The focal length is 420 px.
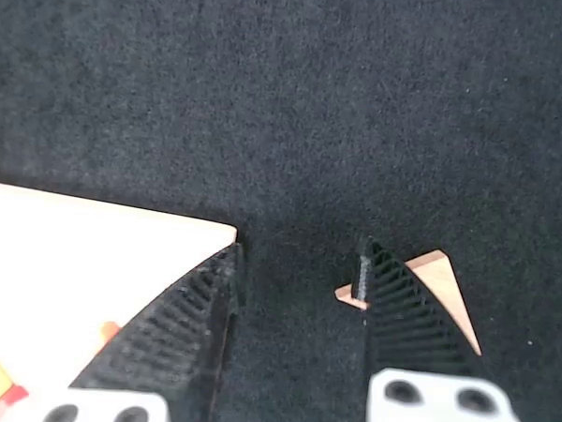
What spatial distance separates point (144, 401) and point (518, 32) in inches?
5.43

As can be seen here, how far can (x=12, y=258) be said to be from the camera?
130mm

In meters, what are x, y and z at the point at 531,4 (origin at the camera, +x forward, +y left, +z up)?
(0.125, -0.074, 0.061)

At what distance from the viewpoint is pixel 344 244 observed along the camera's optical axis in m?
0.135

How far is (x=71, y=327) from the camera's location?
0.134 metres

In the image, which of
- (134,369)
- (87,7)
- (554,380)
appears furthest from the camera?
(554,380)

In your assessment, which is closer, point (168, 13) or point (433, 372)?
point (433, 372)

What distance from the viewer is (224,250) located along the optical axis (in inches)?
4.73

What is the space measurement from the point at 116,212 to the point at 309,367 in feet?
0.257

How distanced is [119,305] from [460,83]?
0.124m

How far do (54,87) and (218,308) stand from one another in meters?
0.083

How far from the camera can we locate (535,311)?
0.140 m

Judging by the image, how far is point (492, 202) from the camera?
134 millimetres

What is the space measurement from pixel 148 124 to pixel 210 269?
0.049 m

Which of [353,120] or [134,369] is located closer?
[134,369]

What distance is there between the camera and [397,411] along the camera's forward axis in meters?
0.076

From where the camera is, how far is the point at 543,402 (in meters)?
0.145

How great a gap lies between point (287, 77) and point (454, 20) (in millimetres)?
52

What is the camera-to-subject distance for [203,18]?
0.124 meters

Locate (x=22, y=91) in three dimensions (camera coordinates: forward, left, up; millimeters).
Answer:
(126, 77, 36)

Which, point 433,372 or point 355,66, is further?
point 355,66

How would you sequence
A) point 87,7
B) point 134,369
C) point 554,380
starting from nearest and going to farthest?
point 134,369
point 87,7
point 554,380

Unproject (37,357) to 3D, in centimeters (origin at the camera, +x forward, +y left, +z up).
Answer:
(13.5, 7.6, -4.6)
